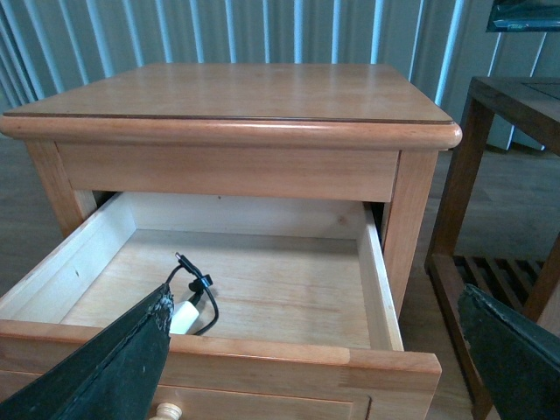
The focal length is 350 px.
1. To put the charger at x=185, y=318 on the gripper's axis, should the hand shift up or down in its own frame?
Down
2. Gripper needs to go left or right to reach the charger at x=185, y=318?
Left
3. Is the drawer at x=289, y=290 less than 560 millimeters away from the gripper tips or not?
Yes
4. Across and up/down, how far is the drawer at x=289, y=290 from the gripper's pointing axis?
Right 1 millimeter / down 221 millimeters
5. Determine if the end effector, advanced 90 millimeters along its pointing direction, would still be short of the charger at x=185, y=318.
Yes
